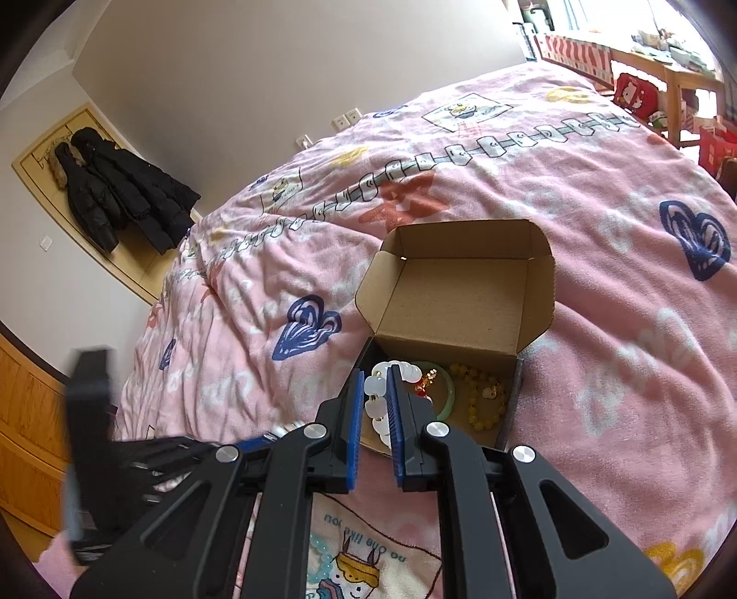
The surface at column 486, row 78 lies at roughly 22.4 inches from the camera.
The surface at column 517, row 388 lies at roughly 7.4 inches from the camera.
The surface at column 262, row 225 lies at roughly 27.4 inches from the camera.
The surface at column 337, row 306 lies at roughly 15.3 inches from the camera.
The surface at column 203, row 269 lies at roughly 32.2 inches from the camera.
